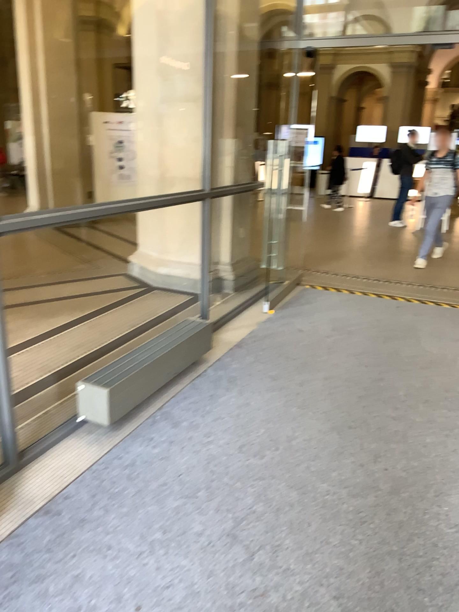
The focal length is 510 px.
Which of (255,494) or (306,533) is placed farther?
(255,494)

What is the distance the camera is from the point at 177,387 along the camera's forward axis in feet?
10.8

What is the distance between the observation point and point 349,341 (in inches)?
163

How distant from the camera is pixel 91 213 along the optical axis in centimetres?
259

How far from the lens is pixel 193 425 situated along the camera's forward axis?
283 centimetres

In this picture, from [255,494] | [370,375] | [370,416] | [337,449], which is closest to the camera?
[255,494]

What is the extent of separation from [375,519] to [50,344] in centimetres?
266

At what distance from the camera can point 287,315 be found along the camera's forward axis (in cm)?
470

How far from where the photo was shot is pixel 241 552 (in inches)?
77.2

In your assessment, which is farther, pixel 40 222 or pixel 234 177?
pixel 234 177

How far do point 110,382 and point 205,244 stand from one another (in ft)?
5.33

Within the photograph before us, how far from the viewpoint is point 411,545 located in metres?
2.03

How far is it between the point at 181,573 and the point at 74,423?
1.16 meters

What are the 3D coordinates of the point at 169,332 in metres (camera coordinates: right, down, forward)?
(-0.40, 0.19, 3.37)

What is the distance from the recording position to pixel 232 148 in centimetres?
461

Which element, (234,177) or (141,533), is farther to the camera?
(234,177)

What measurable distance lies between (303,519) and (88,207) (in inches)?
70.3

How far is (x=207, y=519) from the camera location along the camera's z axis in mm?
2133

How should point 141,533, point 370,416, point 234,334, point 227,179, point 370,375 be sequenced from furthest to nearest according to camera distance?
point 227,179 > point 234,334 > point 370,375 > point 370,416 > point 141,533

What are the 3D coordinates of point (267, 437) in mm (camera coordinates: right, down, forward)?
(200, 715, 2742)

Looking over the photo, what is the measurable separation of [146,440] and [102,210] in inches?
48.0

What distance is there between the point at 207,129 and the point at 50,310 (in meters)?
2.15

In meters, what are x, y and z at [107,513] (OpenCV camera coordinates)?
(-0.52, 0.88, 2.14)
